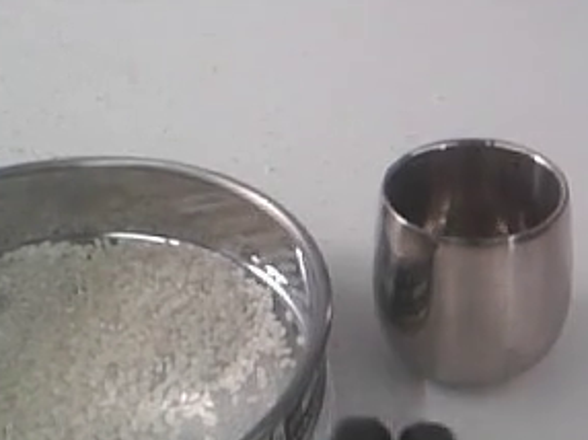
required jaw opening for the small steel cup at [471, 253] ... 7.1 cm
